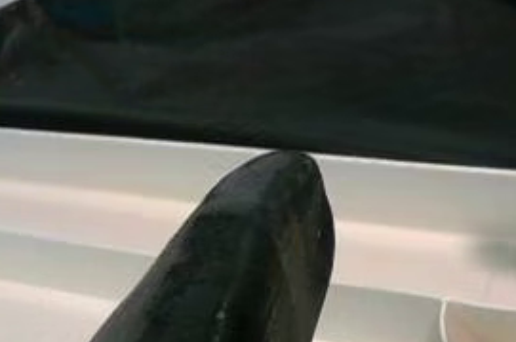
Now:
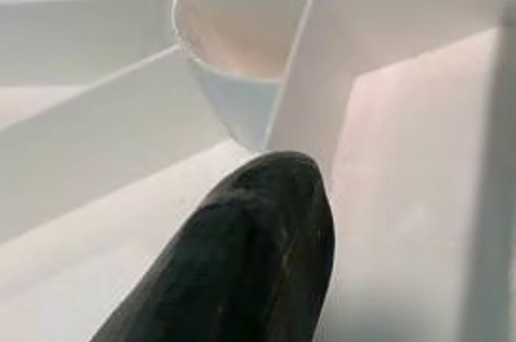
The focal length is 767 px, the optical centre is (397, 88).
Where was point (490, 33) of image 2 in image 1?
out of view
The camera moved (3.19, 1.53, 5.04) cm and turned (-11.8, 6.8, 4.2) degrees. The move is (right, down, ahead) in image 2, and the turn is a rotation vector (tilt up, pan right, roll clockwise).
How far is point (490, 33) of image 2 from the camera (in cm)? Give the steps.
Match in image 1: out of view, so can't triangulate
Depth: about 19.6 cm
